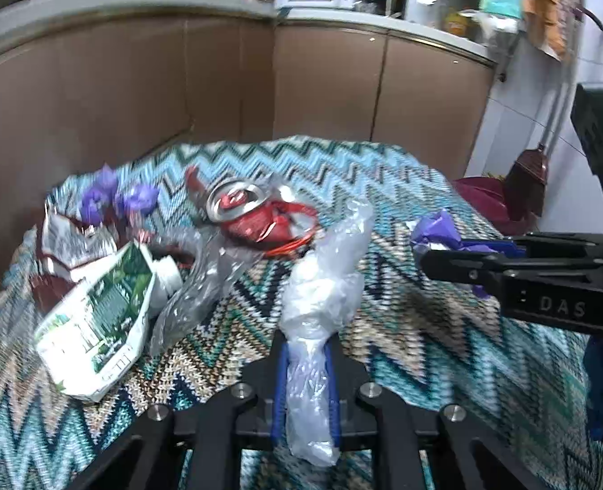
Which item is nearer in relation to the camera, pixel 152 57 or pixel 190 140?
pixel 152 57

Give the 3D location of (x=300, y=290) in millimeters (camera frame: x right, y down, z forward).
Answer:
(0, 18, 110)

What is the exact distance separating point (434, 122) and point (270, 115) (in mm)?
714

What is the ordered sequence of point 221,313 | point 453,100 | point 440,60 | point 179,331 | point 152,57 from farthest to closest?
point 453,100, point 440,60, point 152,57, point 221,313, point 179,331

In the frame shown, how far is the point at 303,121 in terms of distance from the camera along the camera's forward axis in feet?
3.818

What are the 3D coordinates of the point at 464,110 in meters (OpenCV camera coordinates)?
(0.670, -0.578, 0.906)

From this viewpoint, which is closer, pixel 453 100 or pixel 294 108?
pixel 453 100

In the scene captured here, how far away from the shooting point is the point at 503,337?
0.175 metres

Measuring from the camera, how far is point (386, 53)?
2.834ft

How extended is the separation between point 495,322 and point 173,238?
27.5cm

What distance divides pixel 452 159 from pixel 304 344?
1255mm

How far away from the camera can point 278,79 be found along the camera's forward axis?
105.3cm

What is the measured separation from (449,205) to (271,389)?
1.056 feet

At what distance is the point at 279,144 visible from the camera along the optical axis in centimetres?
41.4

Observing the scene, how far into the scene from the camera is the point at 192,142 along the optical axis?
68.0cm

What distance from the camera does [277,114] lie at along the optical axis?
3.836ft

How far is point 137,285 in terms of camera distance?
6.44 inches
